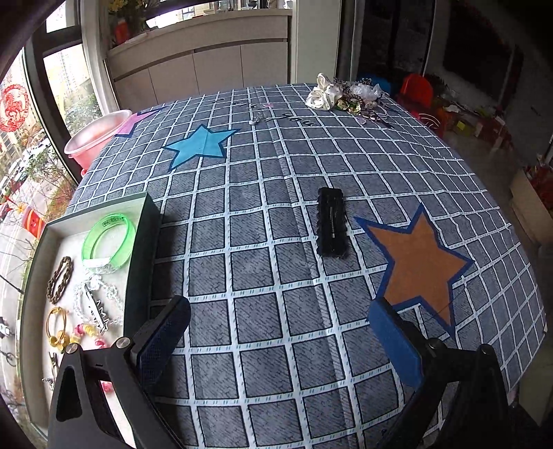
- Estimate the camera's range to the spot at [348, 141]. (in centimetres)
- About 29.5 centimetres.
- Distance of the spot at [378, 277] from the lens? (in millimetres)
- Close to 173 millimetres.
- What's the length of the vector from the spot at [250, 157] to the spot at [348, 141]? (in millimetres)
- Somewhere around 154 millimetres.
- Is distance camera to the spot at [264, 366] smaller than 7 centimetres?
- No
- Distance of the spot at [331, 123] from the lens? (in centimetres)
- Approximately 32.9 centimetres.
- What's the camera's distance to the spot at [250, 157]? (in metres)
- Maybe 0.268 metres.
